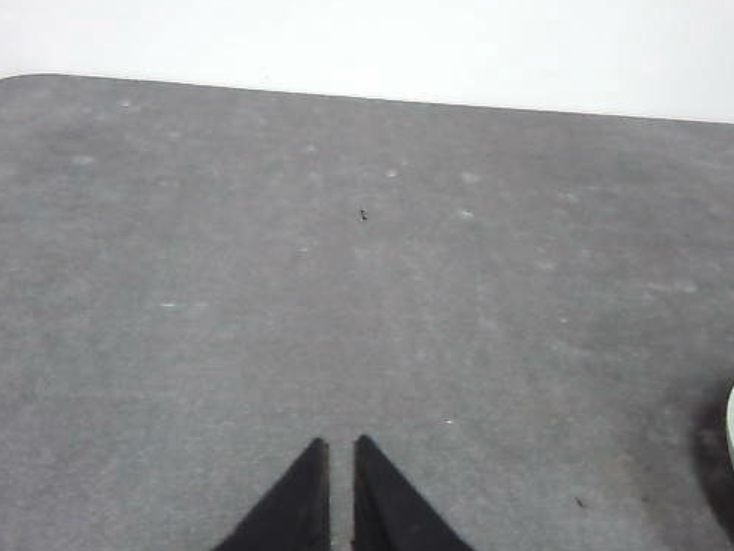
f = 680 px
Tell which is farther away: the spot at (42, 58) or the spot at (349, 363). Looks like the spot at (42, 58).
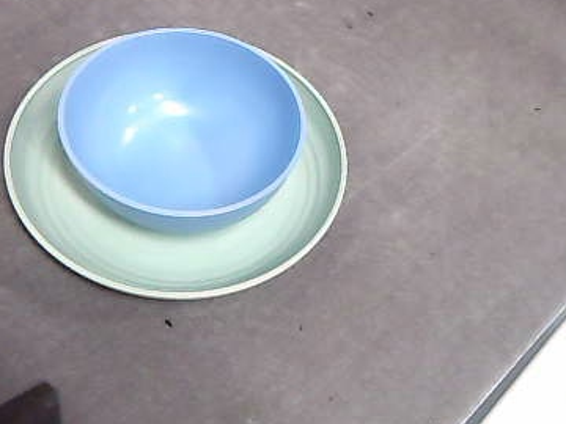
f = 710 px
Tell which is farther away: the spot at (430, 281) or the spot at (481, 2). Looks like the spot at (481, 2).
